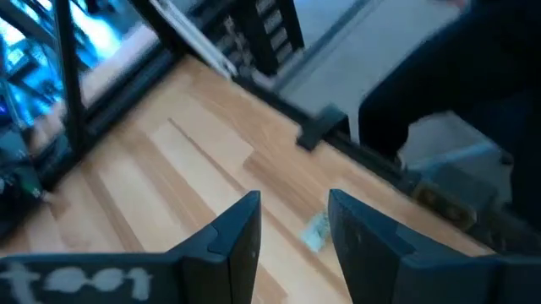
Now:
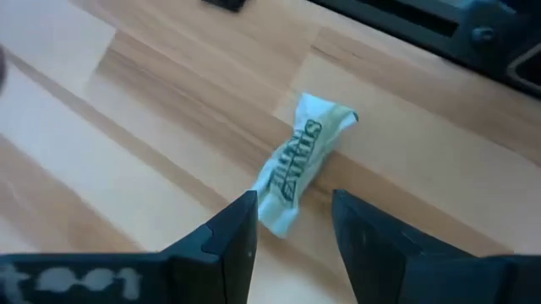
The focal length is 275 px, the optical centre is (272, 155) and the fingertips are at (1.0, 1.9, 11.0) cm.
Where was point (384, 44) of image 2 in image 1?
[374, 179]
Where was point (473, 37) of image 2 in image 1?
[408, 184]
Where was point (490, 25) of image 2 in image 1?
[414, 181]
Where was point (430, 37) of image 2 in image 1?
[393, 179]
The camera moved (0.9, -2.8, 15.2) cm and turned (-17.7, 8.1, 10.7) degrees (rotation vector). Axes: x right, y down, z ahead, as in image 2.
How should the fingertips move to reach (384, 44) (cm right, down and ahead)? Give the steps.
Match in image 1: (374, 179)
Lens distortion: small
With the camera's turn undone = (374, 179) rotated by (17.7, -8.1, -10.7) degrees = (329, 78)
Disparity in x = 329 − 384 = -55 px
Pixels from centre = 329 − 272 = 57 px
Depth = (focal length × move right − pixels from centre × move ahead) ÷ disparity = (275 × 0.9 − 57 × 15.2) ÷ (-55) = (247.5 − 866.4) ÷ (-55) = -618.9 ÷ (-55) = 11.3 cm
Right of the camera = (x − centre x) × depth ÷ focal length = (384 − 272) × 11.3 ÷ 275 = 4.6 cm
Down from the camera = (y − centre y) × depth ÷ focal length = (44 − 155) × 11.3 ÷ 275 = -4.6 cm
Offset = (right, down, depth) − fingertips = (4.6, -4.6, 11.3) − (1.0, 1.9, 11.0) = (3.6, -6.5, 0.3) cm
Is that point where the fingertips would close? no
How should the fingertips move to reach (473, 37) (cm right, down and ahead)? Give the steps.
Match in image 1: (408, 184)
Lens distortion: small
With the camera's turn undone = (408, 184) rotated by (17.7, -8.1, -10.7) degrees = (361, 78)
Disparity in x = 361 − 473 = -112 px
Pixels from centre = 361 − 272 = 89 px
Depth = (focal length × move right − pixels from centre × move ahead) ÷ disparity = (275 × 0.9 − 89 × 15.2) ÷ (-112) = (247.5 − 1352.8) ÷ (-112) = -1105.3 ÷ (-112) = 9.9 cm
Right of the camera ≈ 7.4 cm
Down from the camera ≈ -4.3 cm
Offset = (right, down, depth) − fingertips = (7.4, -4.3, 9.9) − (1.0, 1.9, 11.0) = (6.4, -6.2, -1.1) cm
Is that point where the fingertips would close? no
